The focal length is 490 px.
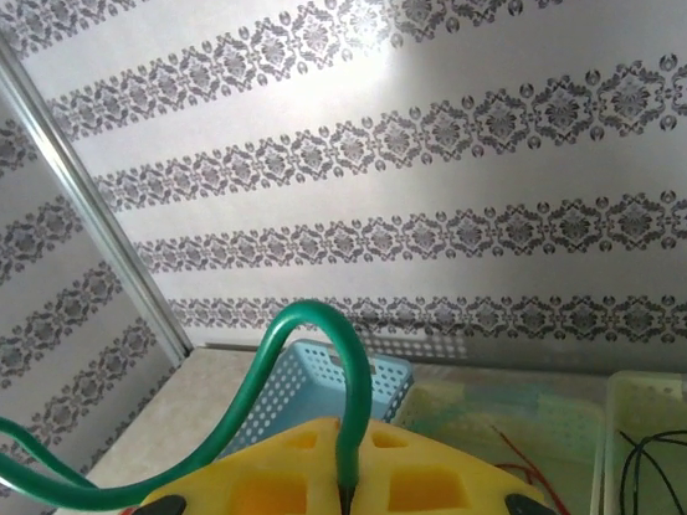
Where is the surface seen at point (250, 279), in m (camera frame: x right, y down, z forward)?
(-0.157, 0.038, 0.825)

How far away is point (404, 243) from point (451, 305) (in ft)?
0.37

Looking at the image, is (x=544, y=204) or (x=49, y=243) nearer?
(x=544, y=204)

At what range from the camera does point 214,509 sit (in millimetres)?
61

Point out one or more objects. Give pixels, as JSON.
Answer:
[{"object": "green strand", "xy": [312, 319]}]

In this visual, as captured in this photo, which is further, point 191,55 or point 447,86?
point 191,55

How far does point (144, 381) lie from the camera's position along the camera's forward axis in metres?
0.94

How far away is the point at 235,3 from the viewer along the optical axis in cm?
55.9

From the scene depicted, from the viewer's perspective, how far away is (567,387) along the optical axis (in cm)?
62.4

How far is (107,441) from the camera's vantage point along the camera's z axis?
868 millimetres

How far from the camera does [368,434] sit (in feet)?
0.27

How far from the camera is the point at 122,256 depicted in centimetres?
88.6

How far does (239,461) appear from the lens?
73 mm

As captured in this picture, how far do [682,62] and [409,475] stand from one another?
501 mm

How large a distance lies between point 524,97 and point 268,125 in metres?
0.31

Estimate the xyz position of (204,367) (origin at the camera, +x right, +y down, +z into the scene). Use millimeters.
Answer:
(-259, 206, 904)

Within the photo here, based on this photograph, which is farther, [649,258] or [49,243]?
[49,243]

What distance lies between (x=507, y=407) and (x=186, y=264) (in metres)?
0.59
